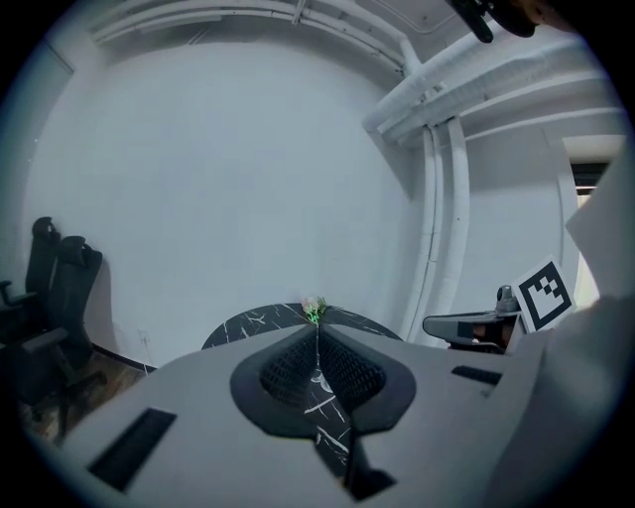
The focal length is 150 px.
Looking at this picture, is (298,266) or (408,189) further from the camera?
(408,189)

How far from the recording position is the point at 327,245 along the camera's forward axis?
0.948m

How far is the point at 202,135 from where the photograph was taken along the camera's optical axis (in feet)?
1.984

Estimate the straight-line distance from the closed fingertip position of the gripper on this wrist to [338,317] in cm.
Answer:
77.9

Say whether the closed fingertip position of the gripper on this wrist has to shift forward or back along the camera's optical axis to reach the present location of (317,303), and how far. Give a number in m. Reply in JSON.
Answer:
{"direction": "forward", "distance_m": 0.704}

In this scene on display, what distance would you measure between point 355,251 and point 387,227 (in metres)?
0.349

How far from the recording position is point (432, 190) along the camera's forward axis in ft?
2.549

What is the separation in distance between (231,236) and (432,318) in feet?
2.859

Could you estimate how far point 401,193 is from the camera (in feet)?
3.711

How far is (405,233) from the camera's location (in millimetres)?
1189

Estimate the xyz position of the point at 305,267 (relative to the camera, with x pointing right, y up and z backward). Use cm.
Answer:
(-7.9, -8.8, -91.1)

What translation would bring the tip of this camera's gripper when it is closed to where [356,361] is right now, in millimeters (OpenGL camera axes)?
(13, -5, 41)

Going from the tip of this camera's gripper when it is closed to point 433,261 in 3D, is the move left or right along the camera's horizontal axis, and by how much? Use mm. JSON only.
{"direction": "right", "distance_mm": 674}

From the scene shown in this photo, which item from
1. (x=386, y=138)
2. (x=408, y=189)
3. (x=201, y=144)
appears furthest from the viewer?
(x=408, y=189)

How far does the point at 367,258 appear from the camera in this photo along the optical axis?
3.504 ft

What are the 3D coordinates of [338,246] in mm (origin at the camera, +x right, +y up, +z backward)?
(136, 43, -975)

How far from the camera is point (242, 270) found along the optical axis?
0.785m

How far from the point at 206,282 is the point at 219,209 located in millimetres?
408

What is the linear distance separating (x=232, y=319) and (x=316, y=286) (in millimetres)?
522

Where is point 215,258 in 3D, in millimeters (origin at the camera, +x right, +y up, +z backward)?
(-558, -30, -727)

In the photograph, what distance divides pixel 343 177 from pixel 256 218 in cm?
62.2

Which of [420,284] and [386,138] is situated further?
[386,138]

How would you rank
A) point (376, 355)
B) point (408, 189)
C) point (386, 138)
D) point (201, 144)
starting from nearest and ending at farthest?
point (376, 355) < point (201, 144) < point (386, 138) < point (408, 189)

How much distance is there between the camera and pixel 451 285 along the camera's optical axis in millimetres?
639

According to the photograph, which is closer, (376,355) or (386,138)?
(376,355)

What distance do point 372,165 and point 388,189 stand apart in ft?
0.741

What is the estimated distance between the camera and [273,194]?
0.799 metres
